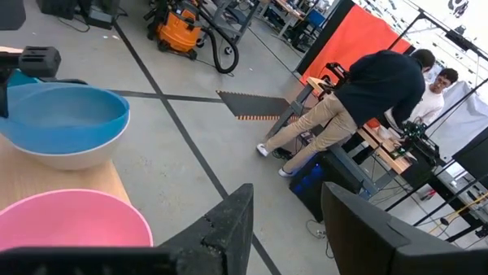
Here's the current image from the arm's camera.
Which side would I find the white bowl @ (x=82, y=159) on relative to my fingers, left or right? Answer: Left
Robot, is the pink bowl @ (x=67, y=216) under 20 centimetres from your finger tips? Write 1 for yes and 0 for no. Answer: 0
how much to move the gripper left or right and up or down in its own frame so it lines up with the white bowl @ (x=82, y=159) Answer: Left by 28.5 centimetres, down by 10.0 centimetres
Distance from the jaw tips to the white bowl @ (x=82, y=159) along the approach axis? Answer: Approximately 26.7 centimetres
